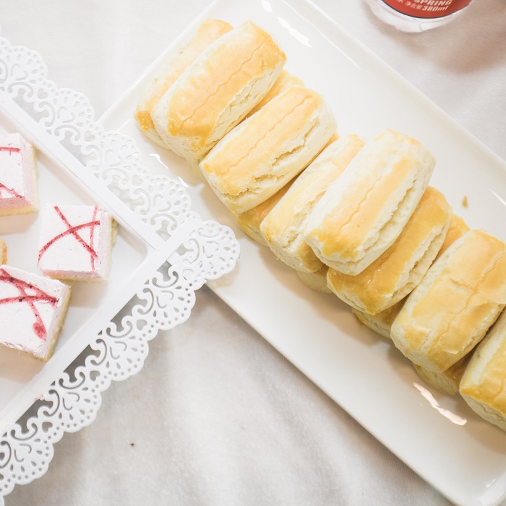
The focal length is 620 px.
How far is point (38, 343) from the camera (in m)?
0.310
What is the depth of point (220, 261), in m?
0.324
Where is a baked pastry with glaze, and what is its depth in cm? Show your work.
Position in the image: (370, 203)
Edges: (325, 263), (416, 140)
Apparent span = sqrt((416 - 325)**2 + (263 - 140)**2) = 153 px
True span ~ 7.2 cm
Distance from the camera = focal length * true span / apparent span = 620 * 7.2 / 153 = 29.2 cm
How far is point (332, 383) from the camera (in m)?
0.327
